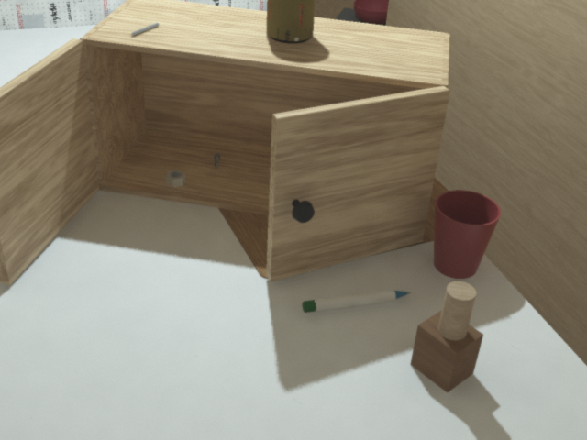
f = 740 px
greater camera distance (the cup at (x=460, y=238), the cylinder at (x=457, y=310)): cup
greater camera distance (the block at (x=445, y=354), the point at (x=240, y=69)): point at (x=240, y=69)
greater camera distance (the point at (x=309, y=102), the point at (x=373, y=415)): point at (x=309, y=102)
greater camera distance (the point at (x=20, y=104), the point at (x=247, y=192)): point at (x=247, y=192)
